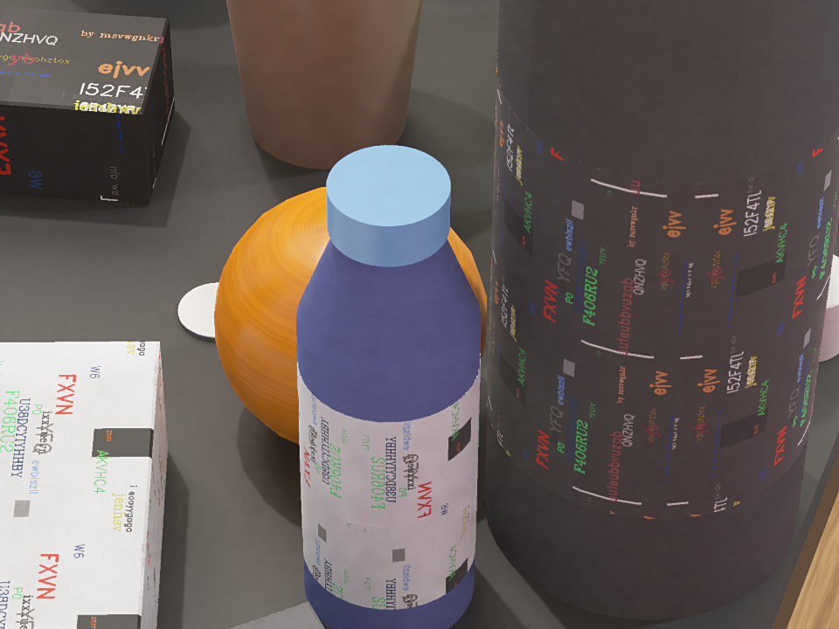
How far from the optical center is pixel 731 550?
2.602 ft

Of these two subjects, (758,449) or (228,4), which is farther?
(228,4)

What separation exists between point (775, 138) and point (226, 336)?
0.19 meters

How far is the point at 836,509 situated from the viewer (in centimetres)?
196.1

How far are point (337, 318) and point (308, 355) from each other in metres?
0.02

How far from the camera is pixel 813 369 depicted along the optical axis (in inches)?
30.55

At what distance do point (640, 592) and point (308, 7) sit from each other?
0.21 m

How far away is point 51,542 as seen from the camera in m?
0.77

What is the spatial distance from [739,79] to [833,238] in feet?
0.28

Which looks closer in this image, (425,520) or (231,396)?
(425,520)

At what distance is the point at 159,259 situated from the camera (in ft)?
2.98

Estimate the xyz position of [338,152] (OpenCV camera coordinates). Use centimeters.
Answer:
(-2.5, -5.1, 93.5)

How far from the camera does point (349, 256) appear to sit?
0.72 m

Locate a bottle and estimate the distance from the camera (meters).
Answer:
(388,401), 0.734 meters

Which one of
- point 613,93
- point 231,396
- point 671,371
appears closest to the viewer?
point 613,93

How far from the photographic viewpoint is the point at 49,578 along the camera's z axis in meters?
0.76

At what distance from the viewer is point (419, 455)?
29.46 inches

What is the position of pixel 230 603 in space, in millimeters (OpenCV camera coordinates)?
(-51, 78, 808)
